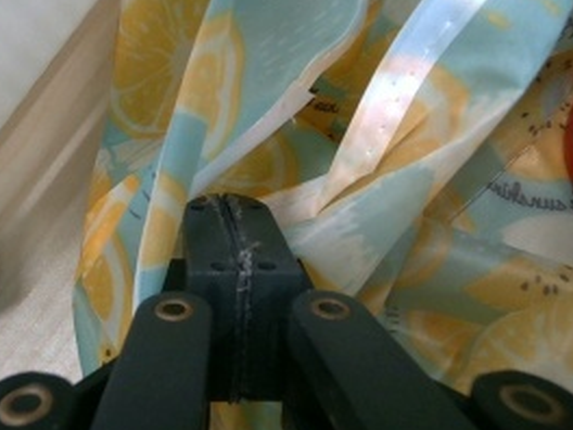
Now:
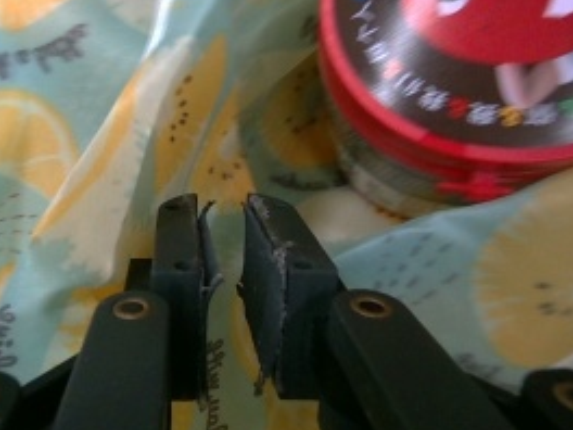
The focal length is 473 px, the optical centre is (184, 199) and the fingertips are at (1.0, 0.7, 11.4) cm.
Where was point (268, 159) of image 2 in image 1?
[488, 159]
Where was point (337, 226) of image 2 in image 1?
[572, 258]
